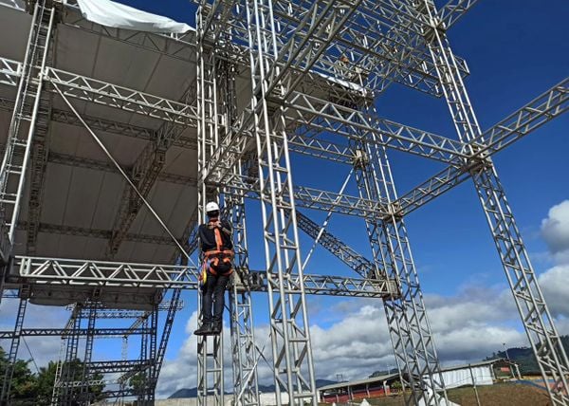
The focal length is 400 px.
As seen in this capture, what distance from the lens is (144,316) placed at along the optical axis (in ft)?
72.5

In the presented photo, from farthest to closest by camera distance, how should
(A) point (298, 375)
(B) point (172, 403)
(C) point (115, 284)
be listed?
(B) point (172, 403) → (C) point (115, 284) → (A) point (298, 375)

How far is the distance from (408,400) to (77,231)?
47.3 feet

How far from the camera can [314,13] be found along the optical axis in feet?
23.1

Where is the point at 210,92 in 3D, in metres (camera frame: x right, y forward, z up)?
(-2.13, 11.39, 3.16)

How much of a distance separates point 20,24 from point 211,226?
8.38 metres

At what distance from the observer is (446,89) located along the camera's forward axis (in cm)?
1230

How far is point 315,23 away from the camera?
6695 millimetres

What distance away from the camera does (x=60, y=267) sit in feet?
28.3

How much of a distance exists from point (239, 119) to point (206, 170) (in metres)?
1.80

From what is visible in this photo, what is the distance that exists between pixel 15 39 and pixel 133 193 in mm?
6438

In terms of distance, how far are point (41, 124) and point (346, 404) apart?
1890 cm

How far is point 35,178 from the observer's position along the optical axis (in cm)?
1360

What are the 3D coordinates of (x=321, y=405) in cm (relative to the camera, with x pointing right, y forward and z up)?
(255, 2709, -1379)

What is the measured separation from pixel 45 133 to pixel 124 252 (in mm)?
9060

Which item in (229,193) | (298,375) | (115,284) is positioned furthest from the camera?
(229,193)

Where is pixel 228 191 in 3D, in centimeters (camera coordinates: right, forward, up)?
(-157, 1107, 33)

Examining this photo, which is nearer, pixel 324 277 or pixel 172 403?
pixel 324 277

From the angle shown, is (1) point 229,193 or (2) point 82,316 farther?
(2) point 82,316

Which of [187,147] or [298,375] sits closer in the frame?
[298,375]

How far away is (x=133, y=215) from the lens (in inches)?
620

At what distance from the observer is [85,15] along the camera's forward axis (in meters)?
9.66

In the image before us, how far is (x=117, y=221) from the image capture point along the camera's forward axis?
16938 millimetres
